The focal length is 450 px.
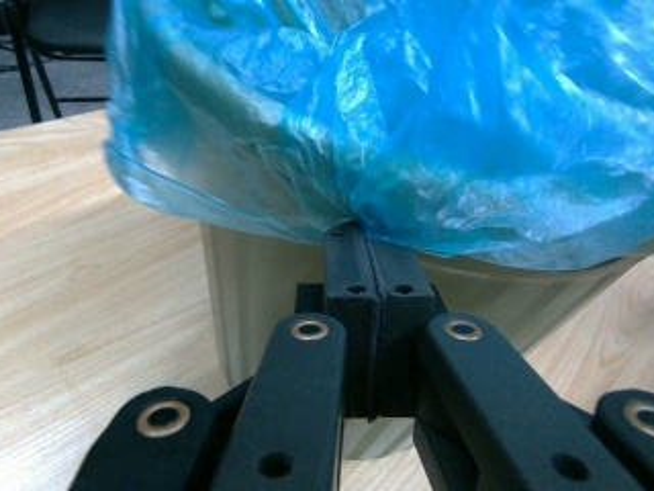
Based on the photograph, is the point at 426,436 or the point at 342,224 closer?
the point at 426,436

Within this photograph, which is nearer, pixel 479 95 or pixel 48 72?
pixel 479 95

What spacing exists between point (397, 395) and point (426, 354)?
0.015 metres

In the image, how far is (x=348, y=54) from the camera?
108 millimetres

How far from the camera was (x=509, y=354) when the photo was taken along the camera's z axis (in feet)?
0.220

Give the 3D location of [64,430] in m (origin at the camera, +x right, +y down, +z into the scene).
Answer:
(-0.136, 0.096, 0.225)

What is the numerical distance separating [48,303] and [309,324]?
26.6 centimetres

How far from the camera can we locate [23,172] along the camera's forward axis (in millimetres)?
353

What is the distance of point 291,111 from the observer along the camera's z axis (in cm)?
9.8

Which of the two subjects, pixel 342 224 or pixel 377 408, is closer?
pixel 377 408

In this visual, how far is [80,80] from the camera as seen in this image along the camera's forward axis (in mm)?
1567

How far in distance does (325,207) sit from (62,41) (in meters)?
1.065

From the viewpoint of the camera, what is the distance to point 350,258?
91 mm

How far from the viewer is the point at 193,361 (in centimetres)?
26.5

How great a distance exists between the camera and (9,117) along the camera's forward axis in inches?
55.16

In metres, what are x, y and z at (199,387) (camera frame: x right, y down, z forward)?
(-0.074, 0.082, 0.255)

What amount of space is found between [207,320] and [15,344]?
0.358ft
